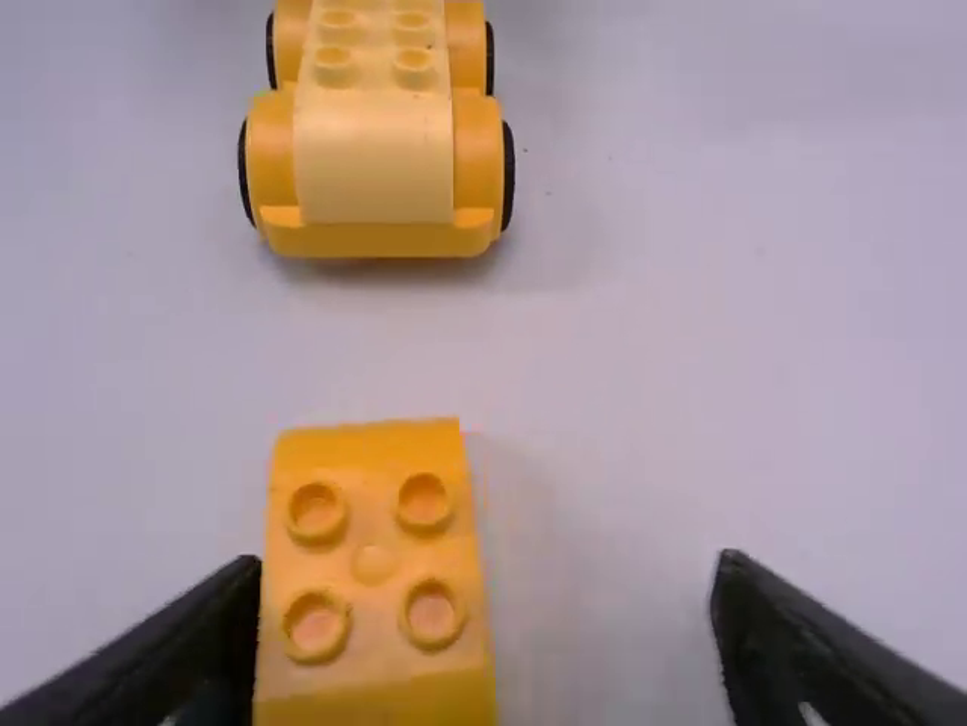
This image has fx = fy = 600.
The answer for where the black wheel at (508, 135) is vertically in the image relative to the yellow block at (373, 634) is up.
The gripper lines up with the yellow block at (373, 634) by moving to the left.
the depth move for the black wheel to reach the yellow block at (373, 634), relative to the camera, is closer
